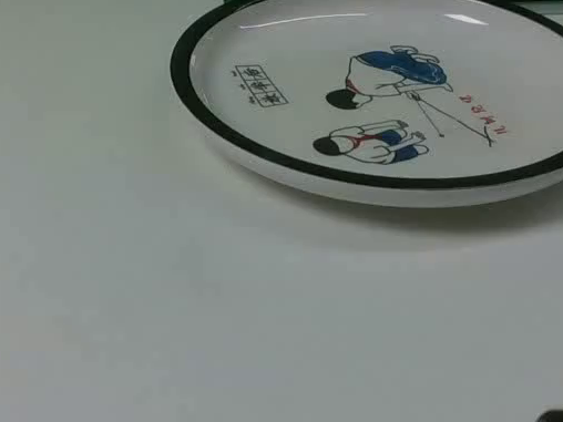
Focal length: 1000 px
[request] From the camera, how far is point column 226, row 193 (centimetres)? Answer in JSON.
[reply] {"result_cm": 39.5}
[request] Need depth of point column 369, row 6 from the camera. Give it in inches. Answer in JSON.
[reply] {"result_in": 20.0}
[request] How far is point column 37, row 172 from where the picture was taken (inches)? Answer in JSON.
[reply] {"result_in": 15.8}
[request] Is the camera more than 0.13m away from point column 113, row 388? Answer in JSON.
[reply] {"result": true}
